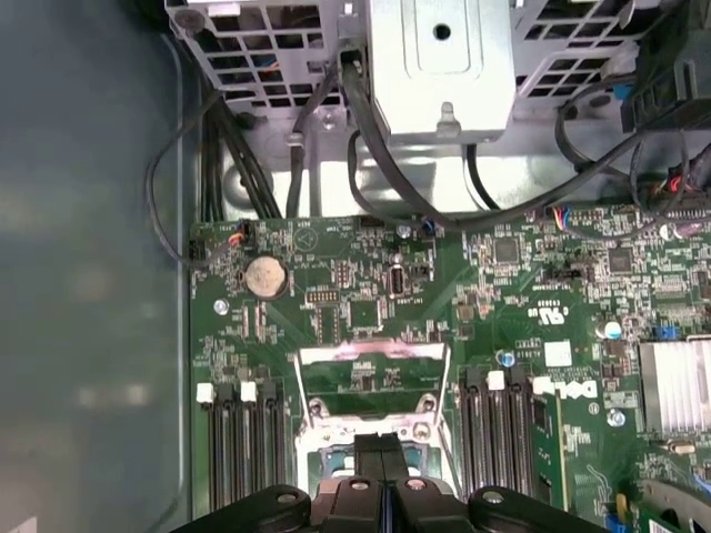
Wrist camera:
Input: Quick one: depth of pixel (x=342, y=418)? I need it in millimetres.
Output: 209
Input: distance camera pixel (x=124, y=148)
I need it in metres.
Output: 0.173
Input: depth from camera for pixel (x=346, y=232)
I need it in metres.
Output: 0.227
